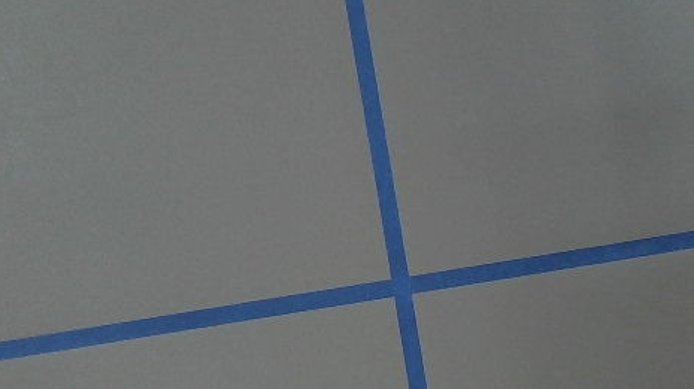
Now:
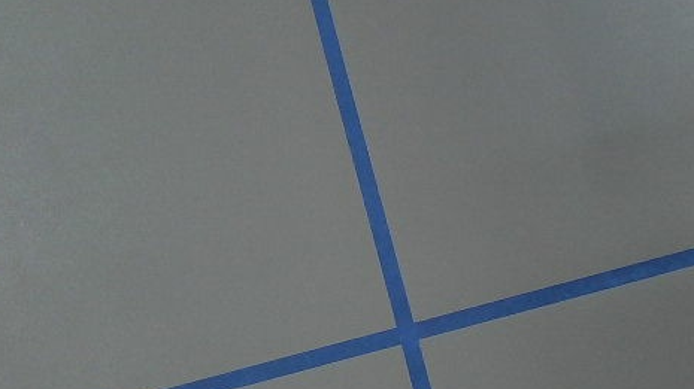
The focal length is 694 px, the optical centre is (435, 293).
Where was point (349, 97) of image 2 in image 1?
[366, 34]
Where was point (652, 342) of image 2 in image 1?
[645, 319]
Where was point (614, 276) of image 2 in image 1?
[615, 250]
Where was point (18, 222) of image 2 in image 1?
[9, 130]
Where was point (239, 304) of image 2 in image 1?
[233, 239]
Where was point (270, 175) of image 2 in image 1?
[276, 108]
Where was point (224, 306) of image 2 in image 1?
[218, 239]
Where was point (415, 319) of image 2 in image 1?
[411, 273]
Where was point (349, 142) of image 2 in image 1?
[361, 82]
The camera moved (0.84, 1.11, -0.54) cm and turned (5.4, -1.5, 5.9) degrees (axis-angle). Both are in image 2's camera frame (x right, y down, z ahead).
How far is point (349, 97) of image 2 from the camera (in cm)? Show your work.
Same point in image 1: (366, 34)
Lens distortion: small
Corrected for the turn = (366, 34) rotated by (-5.4, 1.5, -5.9) degrees = (364, 114)
Shift in y = 114 − 97 = 17 px
Pixels from centre = 114 − 293 = -179 px
Depth = (focal length × move down − pixels from centre × move ahead) / shift = (694 × 1.11 − (-179) × (-0.54)) / 17 = (770.34 − 96.66) / 17 = 673.68 / 17 = 39.6 cm
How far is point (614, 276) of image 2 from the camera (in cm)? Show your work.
Same point in image 1: (615, 250)
Lens distortion: small
Corrected for the turn = (615, 250) rotated by (-5.4, 1.5, -5.9) degrees = (632, 296)
Shift in y = 296 − 276 = 20 px
Pixels from centre = 296 − 293 = 3 px
Depth = (focal length × move down − pixels from centre × move ahead) / shift = (694 × 1.11 − 3 × (-0.54)) / 20 = (770.34 − (-1.62)) / 20 = 771.96 / 20 = 38.6 cm
